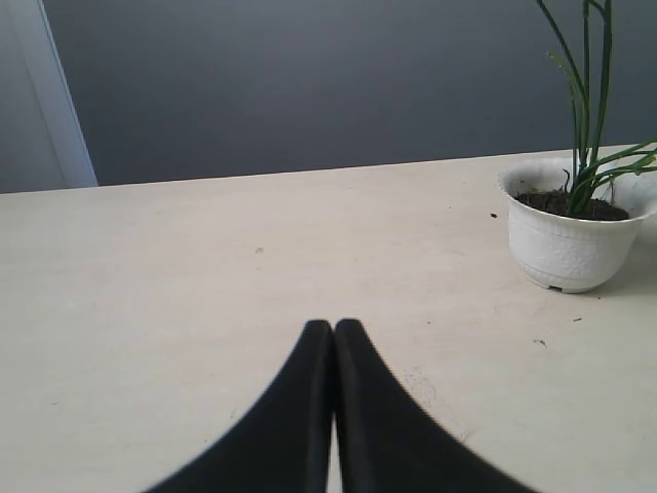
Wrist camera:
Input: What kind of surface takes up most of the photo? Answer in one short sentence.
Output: It is a flat, pale beige surface with a few small dark marks.
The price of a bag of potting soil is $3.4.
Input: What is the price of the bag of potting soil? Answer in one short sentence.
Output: The bag of potting soil costs $3.4.
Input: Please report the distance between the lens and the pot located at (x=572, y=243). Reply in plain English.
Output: Depth: 421 mm.
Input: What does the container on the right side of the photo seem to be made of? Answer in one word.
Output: Plastic
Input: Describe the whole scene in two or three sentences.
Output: A white pot holding dark soil and a plant with long, thin green leaves stands on the right of a pale, mostly empty surface. Behind it is a plain grey-blue background, with a lighter strip at the far left. The dark, pointed fingers of a gripper reach in from the bottom of the view.
